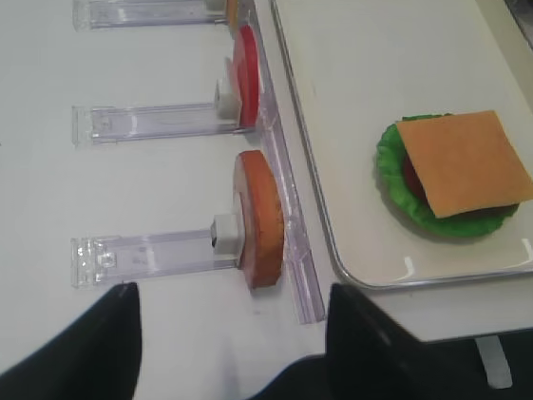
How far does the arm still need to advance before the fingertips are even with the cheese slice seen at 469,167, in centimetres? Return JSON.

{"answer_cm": 25}

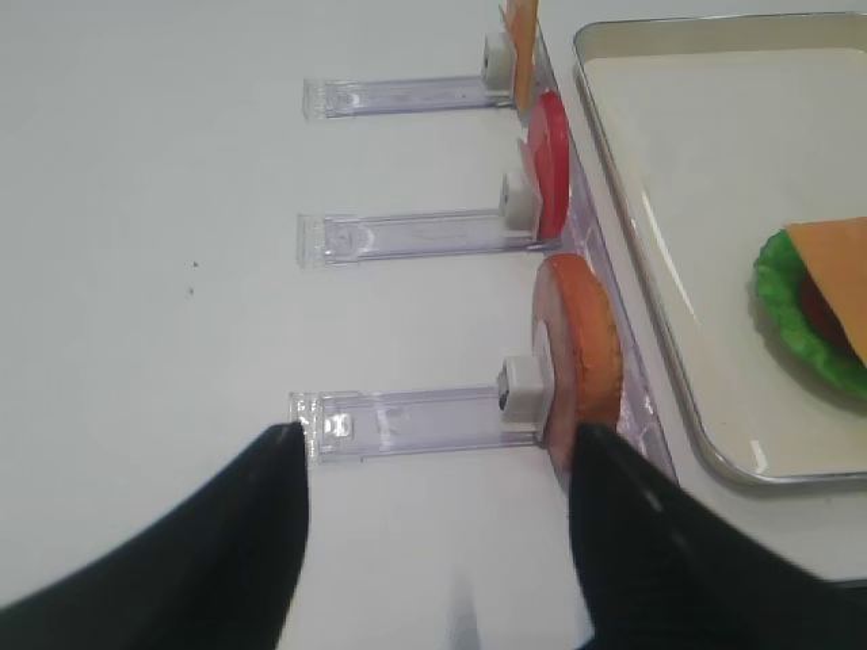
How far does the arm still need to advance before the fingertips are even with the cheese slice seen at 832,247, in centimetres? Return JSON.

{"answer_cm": 23}

